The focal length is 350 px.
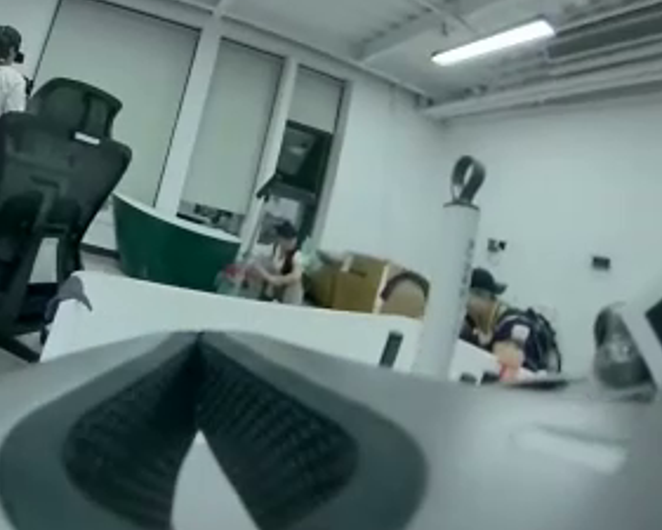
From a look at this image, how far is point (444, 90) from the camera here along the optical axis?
4254mm

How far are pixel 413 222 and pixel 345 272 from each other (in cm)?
170.0

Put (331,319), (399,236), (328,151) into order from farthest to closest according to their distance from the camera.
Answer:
(399,236), (328,151), (331,319)

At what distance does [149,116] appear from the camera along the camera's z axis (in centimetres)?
288.7

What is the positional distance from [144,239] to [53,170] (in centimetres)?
178.4

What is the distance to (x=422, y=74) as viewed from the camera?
13.087 ft

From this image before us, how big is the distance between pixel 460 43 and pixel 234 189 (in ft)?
8.686

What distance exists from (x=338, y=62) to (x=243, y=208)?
202.3cm

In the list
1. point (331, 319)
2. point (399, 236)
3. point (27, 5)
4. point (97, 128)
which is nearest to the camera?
point (97, 128)

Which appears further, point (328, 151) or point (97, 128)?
point (328, 151)

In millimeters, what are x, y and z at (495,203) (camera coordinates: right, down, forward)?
(1820, -581, 4045)

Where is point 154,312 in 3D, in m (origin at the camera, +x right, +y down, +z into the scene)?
(-0.491, 0.159, 0.966)

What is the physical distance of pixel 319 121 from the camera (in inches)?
155.59

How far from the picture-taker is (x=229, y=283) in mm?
2289

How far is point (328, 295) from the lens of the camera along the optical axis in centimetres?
355.9

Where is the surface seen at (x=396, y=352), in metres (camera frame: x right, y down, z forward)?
(0.121, 0.157, 0.699)

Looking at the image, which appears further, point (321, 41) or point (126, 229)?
point (321, 41)

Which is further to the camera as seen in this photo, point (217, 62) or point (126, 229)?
point (217, 62)

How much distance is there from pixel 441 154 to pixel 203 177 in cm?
308.4

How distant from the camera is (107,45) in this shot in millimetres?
2448

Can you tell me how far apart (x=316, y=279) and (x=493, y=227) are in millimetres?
1989

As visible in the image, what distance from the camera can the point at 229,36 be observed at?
3.054 meters

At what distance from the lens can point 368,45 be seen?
3.505 m
